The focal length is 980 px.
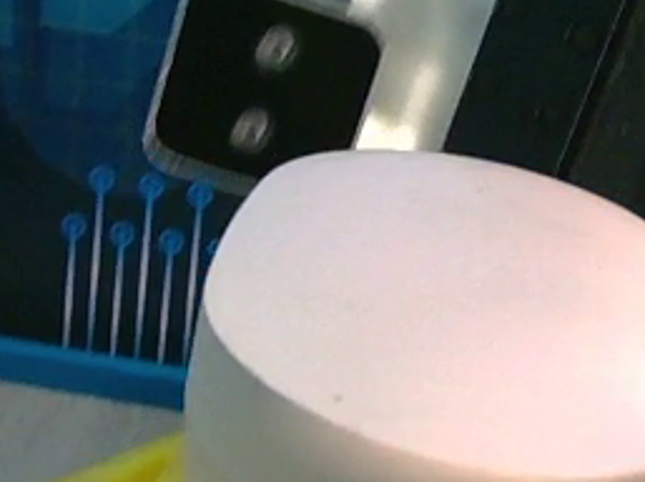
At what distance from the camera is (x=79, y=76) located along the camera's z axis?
70.8 centimetres

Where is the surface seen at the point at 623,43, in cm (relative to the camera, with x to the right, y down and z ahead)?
(5.5, -3.6, 17.1)

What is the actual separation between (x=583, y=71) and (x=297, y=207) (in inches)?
4.24

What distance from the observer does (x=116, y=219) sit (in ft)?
2.412

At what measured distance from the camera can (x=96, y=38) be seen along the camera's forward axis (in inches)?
27.45

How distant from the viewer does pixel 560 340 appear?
6.7 cm

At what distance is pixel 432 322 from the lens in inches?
2.65

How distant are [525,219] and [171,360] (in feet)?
2.280

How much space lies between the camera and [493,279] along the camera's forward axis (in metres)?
0.074

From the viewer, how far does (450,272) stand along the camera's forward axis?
0.075m

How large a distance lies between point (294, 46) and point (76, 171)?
55.7 centimetres

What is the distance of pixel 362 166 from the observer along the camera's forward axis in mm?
92

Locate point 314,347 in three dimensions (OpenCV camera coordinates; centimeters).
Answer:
(0.0, 0.7, 6.3)

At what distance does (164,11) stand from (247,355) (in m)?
0.651

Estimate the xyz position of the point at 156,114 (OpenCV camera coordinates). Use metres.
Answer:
(-0.034, -0.027, 0.208)

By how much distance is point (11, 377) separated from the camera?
754mm

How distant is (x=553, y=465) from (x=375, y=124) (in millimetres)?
156
